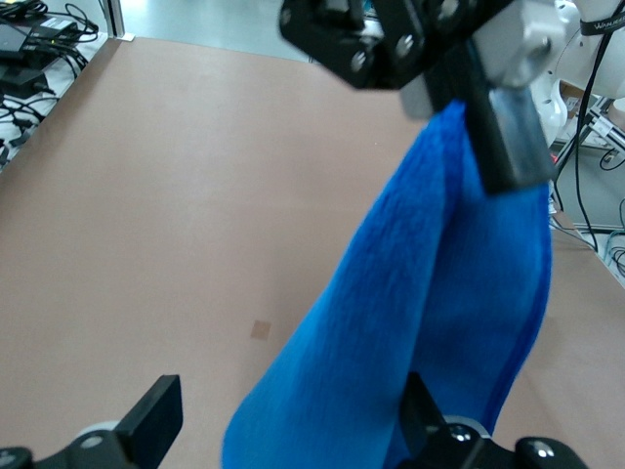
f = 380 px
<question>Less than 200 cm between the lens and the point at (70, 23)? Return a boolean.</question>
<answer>True</answer>
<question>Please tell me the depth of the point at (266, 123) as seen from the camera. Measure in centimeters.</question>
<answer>Around 98.0 cm.</answer>
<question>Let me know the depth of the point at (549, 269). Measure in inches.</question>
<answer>Around 5.7 in.</answer>
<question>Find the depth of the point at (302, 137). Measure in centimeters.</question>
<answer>Around 96.5 cm.</answer>
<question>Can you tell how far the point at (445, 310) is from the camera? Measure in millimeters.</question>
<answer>Around 150 mm.</answer>
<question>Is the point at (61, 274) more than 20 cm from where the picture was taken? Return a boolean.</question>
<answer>True</answer>
